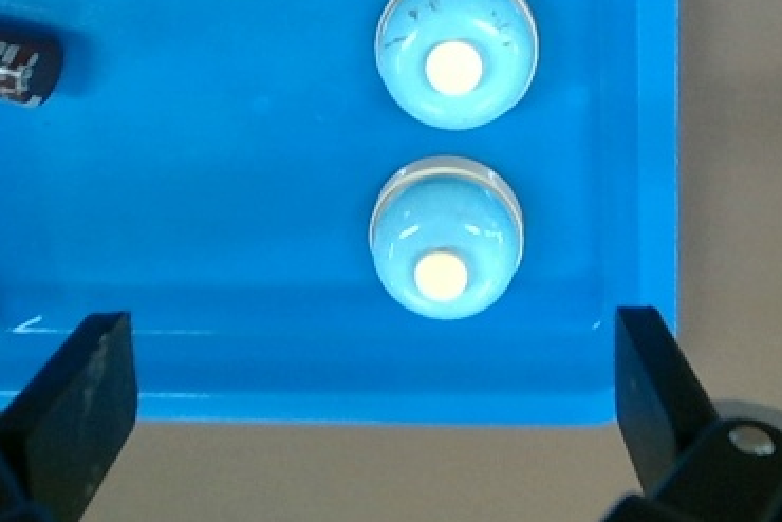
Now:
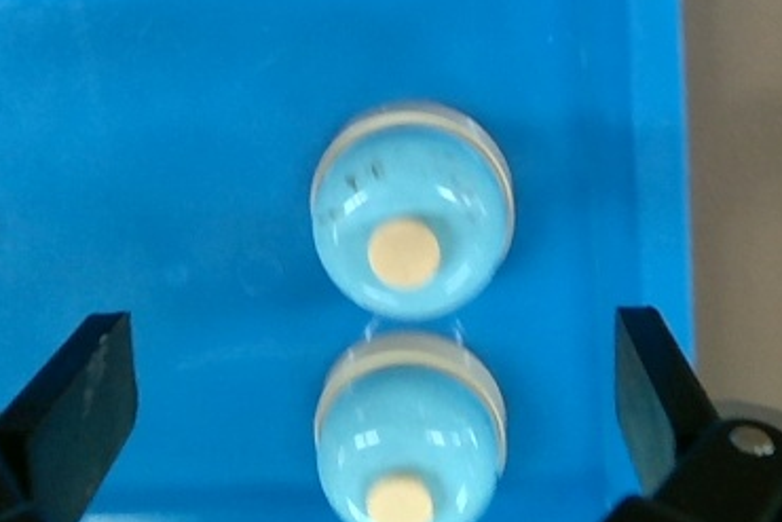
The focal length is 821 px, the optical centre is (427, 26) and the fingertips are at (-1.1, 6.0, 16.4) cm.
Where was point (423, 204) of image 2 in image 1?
[468, 33]
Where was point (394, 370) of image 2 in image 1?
[437, 178]
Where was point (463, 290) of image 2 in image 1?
[496, 104]
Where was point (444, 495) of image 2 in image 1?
[476, 271]
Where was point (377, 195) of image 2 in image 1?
[433, 25]
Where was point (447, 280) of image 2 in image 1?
[483, 95]
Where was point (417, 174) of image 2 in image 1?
[465, 9]
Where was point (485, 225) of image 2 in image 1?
[516, 53]
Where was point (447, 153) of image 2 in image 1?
out of view
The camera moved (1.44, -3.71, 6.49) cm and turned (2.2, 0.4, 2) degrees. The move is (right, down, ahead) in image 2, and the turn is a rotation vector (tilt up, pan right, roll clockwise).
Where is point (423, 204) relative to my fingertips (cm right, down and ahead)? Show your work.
In image 1: (468, 33)
Lens distortion: small
Corrected for the turn = (468, 33) rotated by (-2.2, -0.4, -2) degrees = (463, 63)
Shift in y = 63 - 204 = -141 px
Pixels from centre = 63 - 26 = 37 px
Depth = (focal length · move down - pixels from centre · move ahead) / shift = (821 · (-3.71) - 37 · 6.49) / (-141) = (-3045.91 - 240.13) / (-141) = -3286.04 / (-141) = 23.3 cm
Right of the camera = (x - centre x) · depth / focal length = (423 - 427) · 23.3 / 821 = -0.1 cm
Down from the camera = (y - centre y) · depth / focal length = (204 - 26) · 23.3 / 821 = 5.1 cm
From the fingertips = (right, down, depth) - fingertips = (-0.1, 5.1, 23.3) - (-1.1, 6.0, 16.4) = (1.0, -0.9, 6.9) cm
If I closed now, would that point be between the fingertips? no
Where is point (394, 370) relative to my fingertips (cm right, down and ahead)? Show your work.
In image 1: (437, 178)
Lens distortion: small
Corrected for the turn = (437, 178) rotated by (-2.2, -0.4, -2) degrees = (437, 210)
Shift in y = 210 - 370 = -160 px
Pixels from centre = 210 - 26 = 184 px
Depth = (focal length · move down - pixels from centre · move ahead) / shift = (821 · (-3.71) - 184 · 6.49) / (-160) = (-3045.91 - 1194.16) / (-160) = -4240.07 / (-160) = 26.5 cm
Right of the camera = (x - centre x) · depth / focal length = (394 - 427) · 26.5 / 821 = -1.1 cm
Down from the camera = (y - centre y) · depth / focal length = (370 - 26) · 26.5 / 821 = 11.1 cm
From the fingertips = (right, down, depth) - fingertips = (-1.1, 11.1, 26.5) - (-1.1, 6.0, 16.4) = (0.0, 5.1, 10.1) cm
If I closed now, would that point be between the fingertips? no
